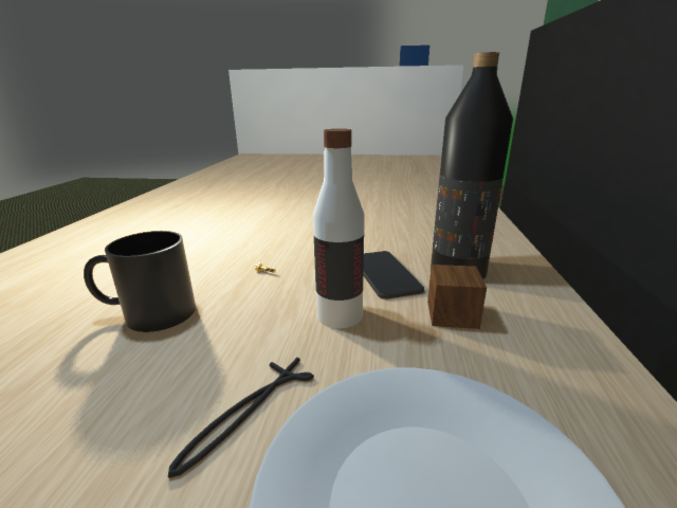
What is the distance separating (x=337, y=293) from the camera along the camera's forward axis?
0.436 metres

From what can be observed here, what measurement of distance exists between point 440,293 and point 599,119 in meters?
0.844

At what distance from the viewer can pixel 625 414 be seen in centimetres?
33.1

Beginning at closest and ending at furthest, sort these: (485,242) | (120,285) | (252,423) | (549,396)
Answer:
(252,423), (549,396), (120,285), (485,242)

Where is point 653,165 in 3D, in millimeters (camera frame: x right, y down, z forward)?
(637, -179, 746)

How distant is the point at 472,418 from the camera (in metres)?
0.316

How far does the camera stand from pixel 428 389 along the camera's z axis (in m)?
0.338

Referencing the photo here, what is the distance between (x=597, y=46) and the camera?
97.0 centimetres

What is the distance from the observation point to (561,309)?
19.25 inches

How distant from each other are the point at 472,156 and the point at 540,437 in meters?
0.337

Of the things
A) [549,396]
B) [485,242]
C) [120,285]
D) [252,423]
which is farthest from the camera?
[485,242]

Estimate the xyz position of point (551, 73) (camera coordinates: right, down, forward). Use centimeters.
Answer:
(71.8, -60.7, 124.0)

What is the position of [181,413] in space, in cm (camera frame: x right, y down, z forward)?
(-14.4, 14.6, 33.8)

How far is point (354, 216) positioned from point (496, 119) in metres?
0.231

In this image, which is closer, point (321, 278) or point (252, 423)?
point (252, 423)

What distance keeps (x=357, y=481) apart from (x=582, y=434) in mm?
198

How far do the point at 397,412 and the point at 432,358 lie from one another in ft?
0.315

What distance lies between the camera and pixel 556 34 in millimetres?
1213

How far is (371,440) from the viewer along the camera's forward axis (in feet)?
0.998

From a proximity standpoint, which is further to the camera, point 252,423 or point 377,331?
point 377,331

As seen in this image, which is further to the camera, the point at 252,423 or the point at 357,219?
the point at 357,219

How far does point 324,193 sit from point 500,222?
21.69 inches

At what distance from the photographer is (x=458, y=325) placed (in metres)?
0.453
